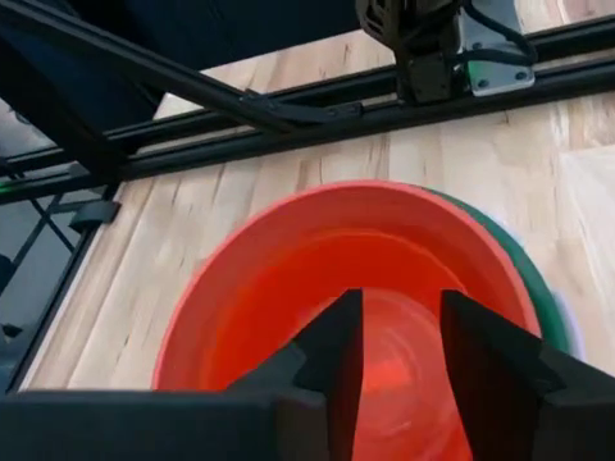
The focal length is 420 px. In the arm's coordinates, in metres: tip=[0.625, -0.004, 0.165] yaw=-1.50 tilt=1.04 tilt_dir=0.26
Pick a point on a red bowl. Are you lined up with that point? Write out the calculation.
Red bowl: pixel (272, 270)
Going straight down, the gripper lands at: (469, 433)
Gap right in the image ≈ -0.072 m
Gap up in the image ≈ 0.054 m
Image right, in the arm's axes = (cos(yaw), sin(yaw)) = (cos(-1.50), sin(-1.50)) = (0.071, -0.997)
Image up, in the arm's axes = (-sin(yaw), cos(yaw)) = (0.997, 0.071)
Move = gap right × image right + gap up × image up = -0.072 × (0.071, -0.997) + 0.054 × (0.997, 0.071) = (0.049, 0.076) m
Target = tip + move = (0.625, -0.004) + (0.049, 0.076) = (0.674, 0.072) m
Length of the move = √(0.049² + 0.076²) = 0.090 m
Lined up (within 0.02 m)? 0.090 ≥ 0.02, so no
